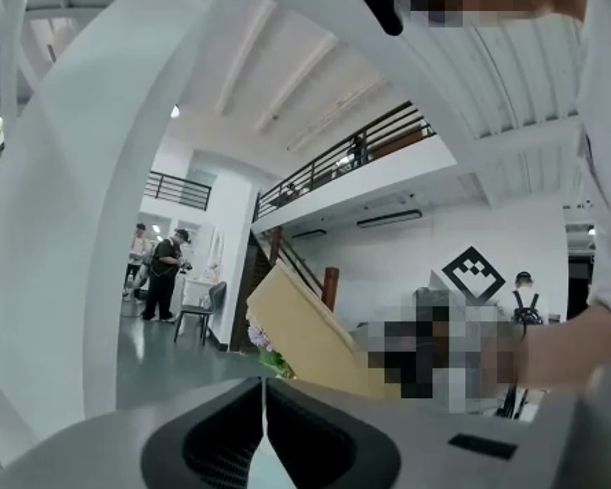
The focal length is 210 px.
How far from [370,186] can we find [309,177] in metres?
1.687

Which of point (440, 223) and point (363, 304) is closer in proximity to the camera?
point (440, 223)

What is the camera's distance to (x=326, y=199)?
3491mm

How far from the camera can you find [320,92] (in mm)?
4150

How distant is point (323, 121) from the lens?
188.17 inches

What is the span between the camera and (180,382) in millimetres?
1163

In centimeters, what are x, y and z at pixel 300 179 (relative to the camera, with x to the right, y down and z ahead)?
(-9.6, -142.6, 454.6)

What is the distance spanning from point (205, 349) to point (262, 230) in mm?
3373

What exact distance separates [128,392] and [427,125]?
4.148 metres

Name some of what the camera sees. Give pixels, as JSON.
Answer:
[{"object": "container", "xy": [305, 334]}]

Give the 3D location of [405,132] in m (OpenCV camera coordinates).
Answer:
(1.436, -1.588, 2.784)

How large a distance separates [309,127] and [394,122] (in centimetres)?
277.1

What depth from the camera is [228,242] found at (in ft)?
8.291

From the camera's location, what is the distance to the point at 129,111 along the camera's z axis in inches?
8.75

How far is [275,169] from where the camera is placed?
5716 millimetres

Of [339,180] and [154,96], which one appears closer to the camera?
[154,96]

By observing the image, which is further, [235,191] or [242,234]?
[235,191]

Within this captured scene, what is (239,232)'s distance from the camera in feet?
7.513
